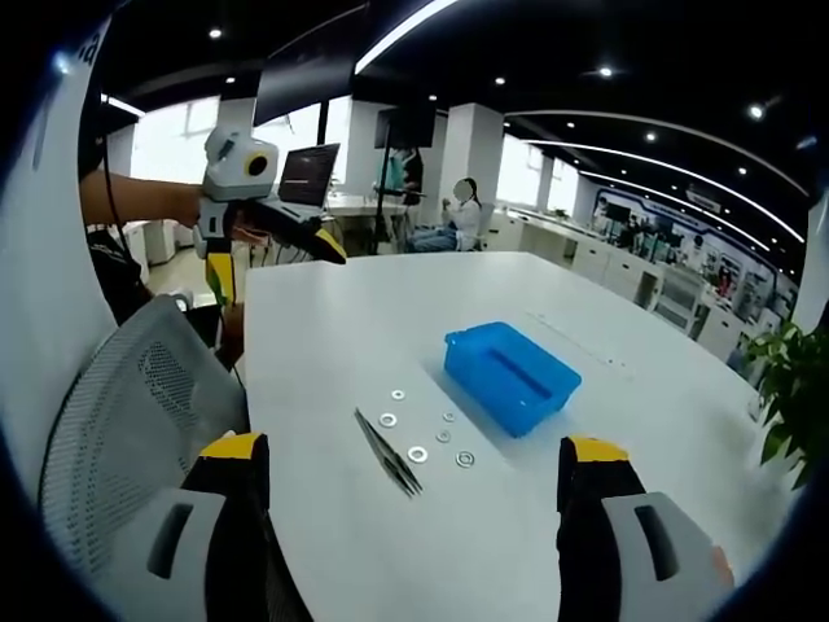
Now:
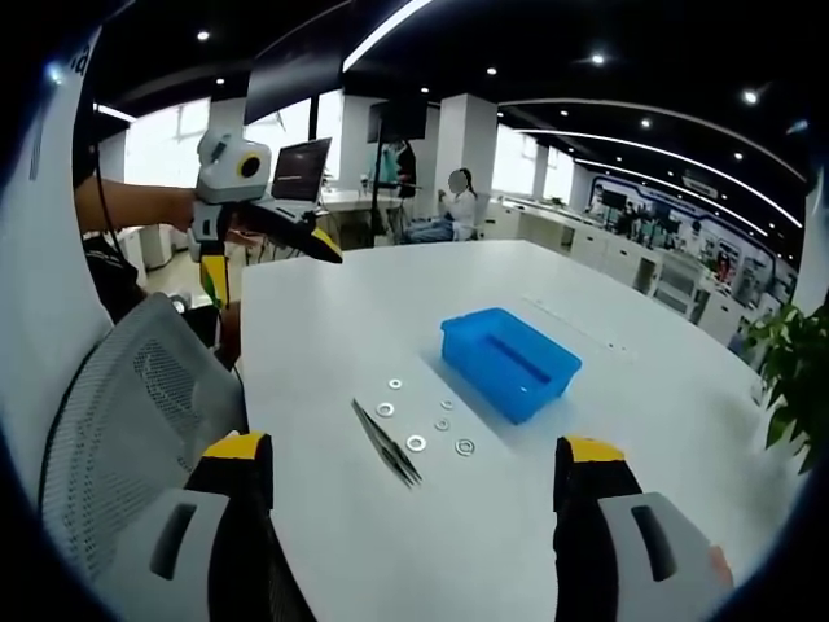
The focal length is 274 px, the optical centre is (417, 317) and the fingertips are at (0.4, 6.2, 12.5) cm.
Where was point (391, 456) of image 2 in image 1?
[392, 466]
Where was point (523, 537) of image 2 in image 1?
[522, 546]
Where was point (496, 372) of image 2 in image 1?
[498, 386]
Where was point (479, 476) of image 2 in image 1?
[479, 488]
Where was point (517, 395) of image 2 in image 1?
[517, 409]
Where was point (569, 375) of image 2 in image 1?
[569, 390]
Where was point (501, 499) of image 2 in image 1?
[500, 510]
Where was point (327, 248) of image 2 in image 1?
[330, 248]
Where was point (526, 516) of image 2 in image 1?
[525, 526]
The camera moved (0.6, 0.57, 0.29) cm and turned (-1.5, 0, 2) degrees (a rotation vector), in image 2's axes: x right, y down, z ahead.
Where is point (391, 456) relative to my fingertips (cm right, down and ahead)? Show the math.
In image 1: (392, 466)
Lens distortion: too large to triangulate
Depth by eye ≈ 23.9 cm
Right of the camera ≈ -2.5 cm
Down from the camera ≈ 13.5 cm
From the fingertips = (right, down, depth) - fingertips = (-2.5, 13.5, 23.9) - (0.4, 6.2, 12.5) = (-2.9, 7.3, 11.4) cm
Is that point where the fingertips would close? no
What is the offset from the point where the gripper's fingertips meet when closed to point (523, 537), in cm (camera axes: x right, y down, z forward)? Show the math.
In image 1: (522, 546)
Lens distortion: too large to triangulate
Depth by eye ≈ 16.5 cm
Right of the camera ≈ 9.2 cm
Down from the camera ≈ 18.9 cm
From the fingertips = (right, down, depth) - fingertips = (9.2, 18.9, 16.5) - (0.4, 6.2, 12.5) = (8.8, 12.7, 4.0) cm
Is that point where the fingertips would close? no
